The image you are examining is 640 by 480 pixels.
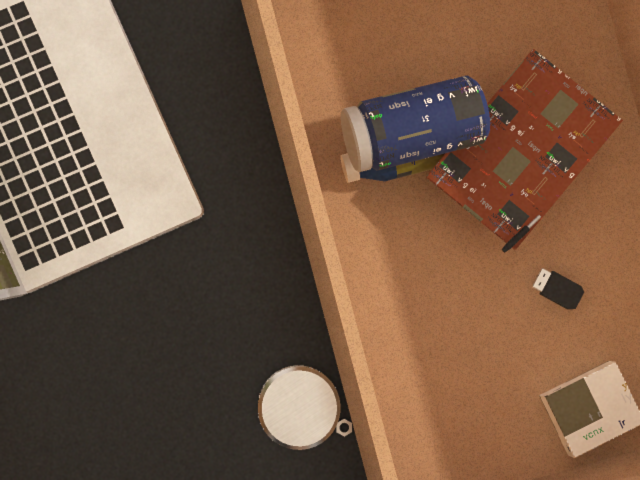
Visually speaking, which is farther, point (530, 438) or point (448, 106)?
point (530, 438)

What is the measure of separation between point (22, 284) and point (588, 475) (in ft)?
2.008

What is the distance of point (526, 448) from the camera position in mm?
1182

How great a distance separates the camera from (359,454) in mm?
1174

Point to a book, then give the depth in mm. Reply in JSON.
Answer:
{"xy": [526, 148], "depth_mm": 1139}

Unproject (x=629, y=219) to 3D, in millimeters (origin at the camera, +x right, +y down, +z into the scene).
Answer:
(335, -22, 1205)

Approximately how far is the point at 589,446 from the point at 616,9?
46.7 cm

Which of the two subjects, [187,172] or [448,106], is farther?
[187,172]

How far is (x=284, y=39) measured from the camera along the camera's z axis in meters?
1.197

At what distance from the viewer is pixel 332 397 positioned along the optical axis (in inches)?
44.95

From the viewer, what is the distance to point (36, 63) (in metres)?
1.170

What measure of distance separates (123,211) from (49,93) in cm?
14.7

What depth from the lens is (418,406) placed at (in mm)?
1178

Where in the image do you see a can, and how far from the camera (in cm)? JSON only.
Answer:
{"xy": [298, 407], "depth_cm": 113.9}

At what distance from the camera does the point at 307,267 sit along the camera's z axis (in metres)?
1.185

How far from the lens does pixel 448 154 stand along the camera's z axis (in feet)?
3.747

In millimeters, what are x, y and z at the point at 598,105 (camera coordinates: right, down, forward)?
(285, -138, 1140)

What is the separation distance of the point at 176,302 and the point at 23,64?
0.975 feet
